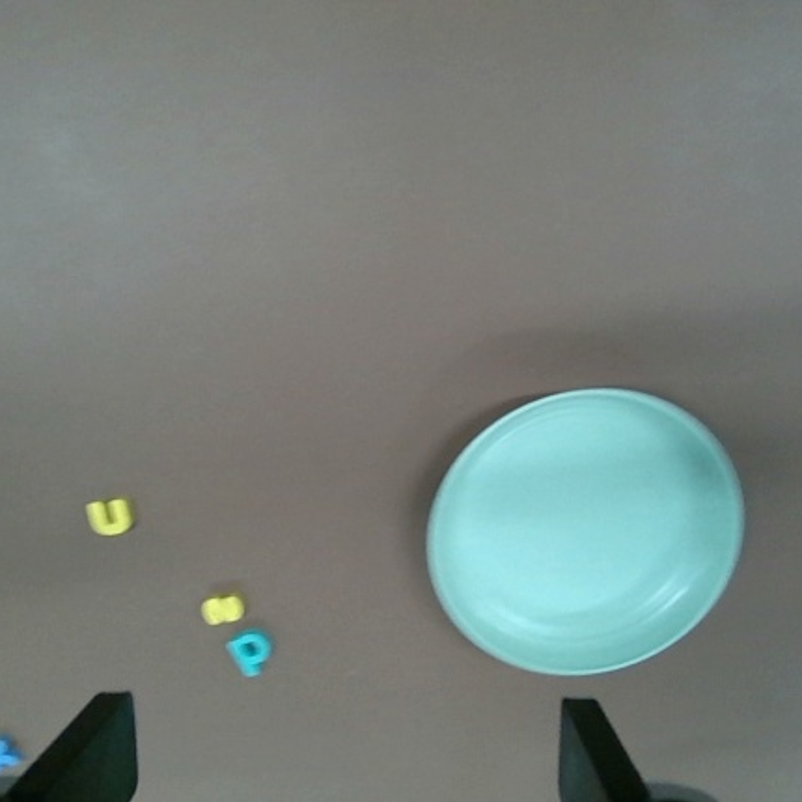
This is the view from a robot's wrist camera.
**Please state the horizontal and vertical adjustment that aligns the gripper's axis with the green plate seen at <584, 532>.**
0.135 m right / 0.031 m down

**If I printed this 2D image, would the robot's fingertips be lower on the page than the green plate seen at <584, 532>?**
yes

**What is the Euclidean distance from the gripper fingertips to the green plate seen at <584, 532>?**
about 0.343 m

